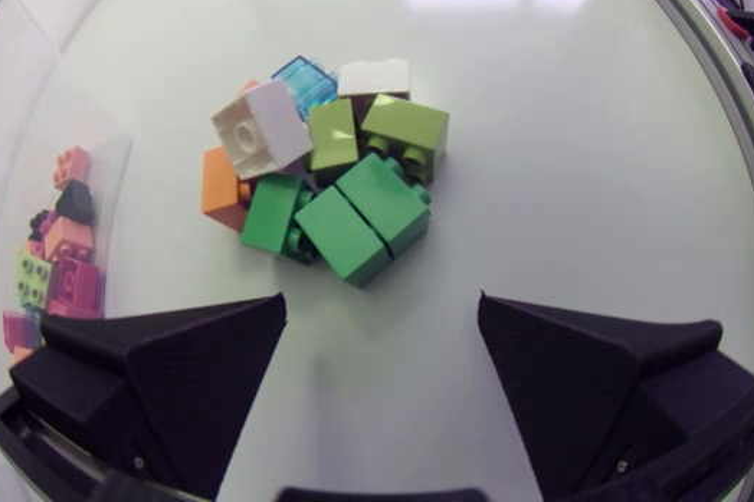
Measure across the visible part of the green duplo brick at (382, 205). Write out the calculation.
True span ~ 1.9 cm
Edges: (366, 219), (408, 185)
Span in pixels = sqrt((408 - 366)**2 + (219 - 185)**2) = 54 px
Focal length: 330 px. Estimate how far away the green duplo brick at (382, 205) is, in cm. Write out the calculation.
Distance from the camera = focal length * true span / span in pixels = 330 * 1.9 / 54 = 11.6 cm
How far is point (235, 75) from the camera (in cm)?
19.1
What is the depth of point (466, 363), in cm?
12.5
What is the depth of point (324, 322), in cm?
13.8
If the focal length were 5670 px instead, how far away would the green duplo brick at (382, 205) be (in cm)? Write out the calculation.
Distance from the camera = focal length * true span / span in pixels = 5670 * 1.9 / 54 = 199.5 cm
